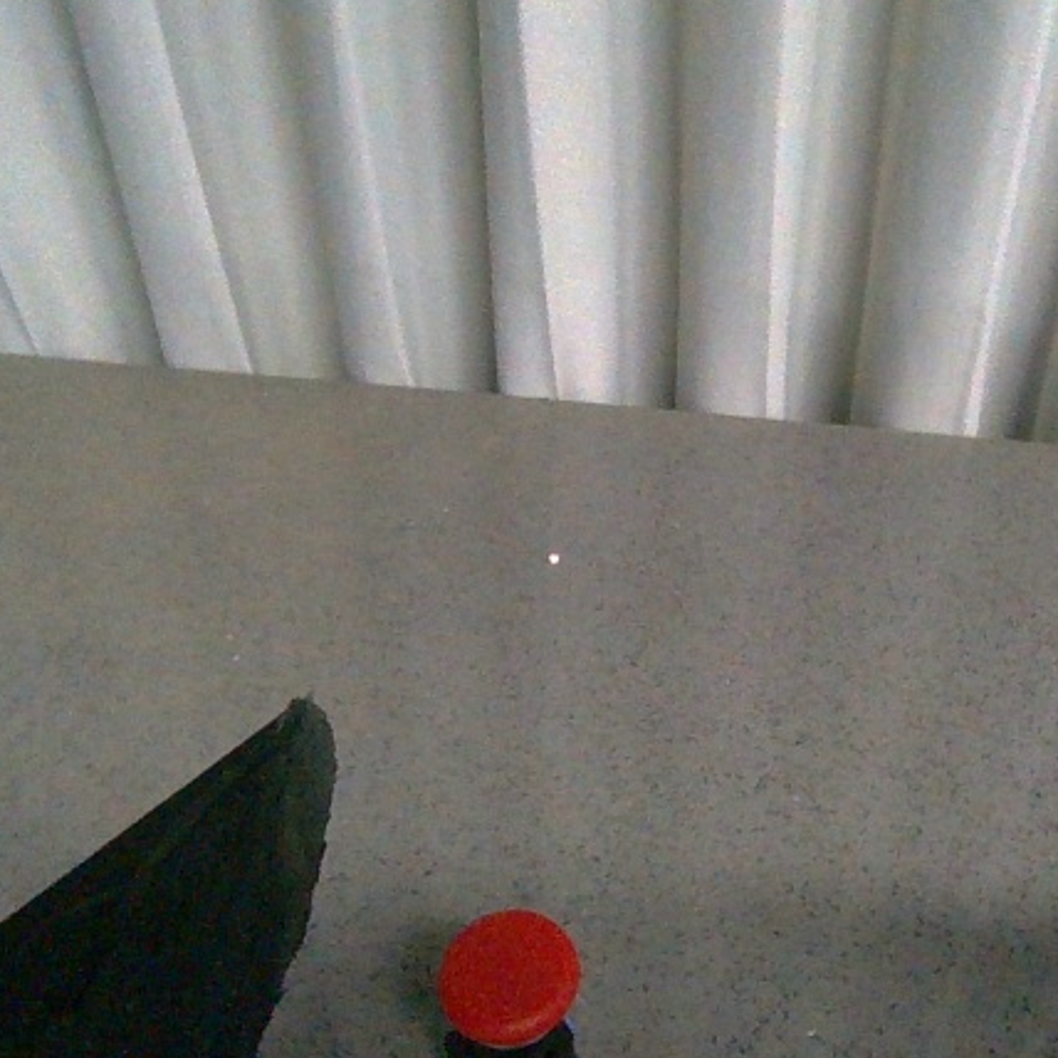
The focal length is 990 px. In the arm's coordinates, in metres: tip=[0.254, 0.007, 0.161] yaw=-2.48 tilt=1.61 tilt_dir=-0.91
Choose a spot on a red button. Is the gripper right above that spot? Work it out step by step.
Red button: at (507, 977)
Going straight down, the gripper lands: below the picture
Offset right in the picture ~ -0.036 m
Offset up in the picture ~ 0.098 m
Picture right, in the arm's axes = (cos(yaw), sin(yaw)) = (cos(-2.48), sin(-2.48)) = (-0.789, -0.614)
Picture up, in the arm's axes = (-sin(yaw), cos(yaw)) = (0.614, -0.789)
Move = offset right * picture right + offset up * picture up = -0.036 * (-0.789, -0.614) + 0.098 * (0.614, -0.789) = (0.089, -0.055) m
Goal = tip + move = (0.254, 0.007) + (0.089, -0.055) = (0.343, -0.048) m
Distance to move = sqrt(0.089**2 + (-0.055)**2) = 0.105 m
Lined up (within 0.02 m)? 0.105 >= 0.02, so no
